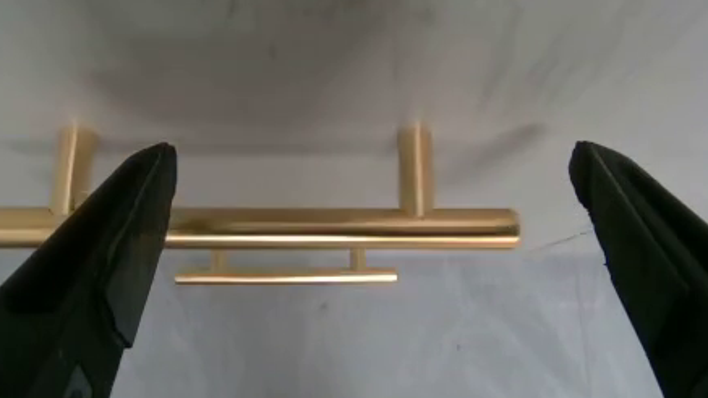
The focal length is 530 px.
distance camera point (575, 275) About 59.9 cm.
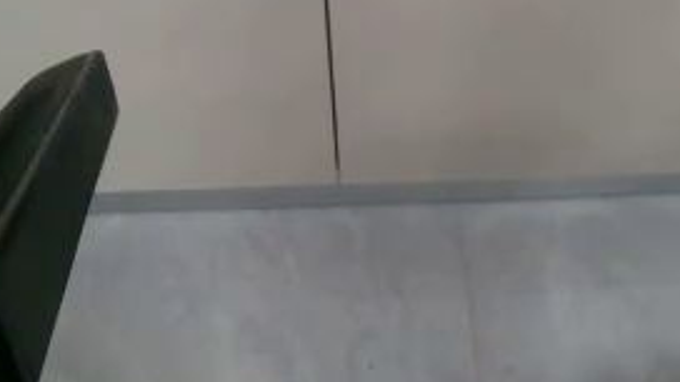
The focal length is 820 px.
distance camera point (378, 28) About 57.6 cm.
